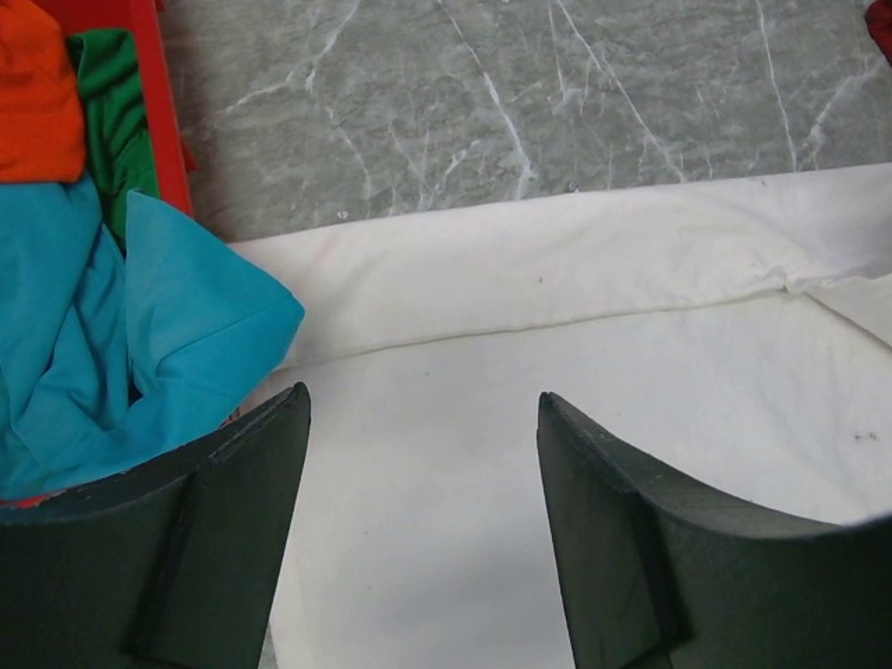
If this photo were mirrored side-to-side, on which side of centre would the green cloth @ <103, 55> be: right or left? Right
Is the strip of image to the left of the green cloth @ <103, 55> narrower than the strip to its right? Yes
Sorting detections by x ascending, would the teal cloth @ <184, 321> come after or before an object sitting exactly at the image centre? Before
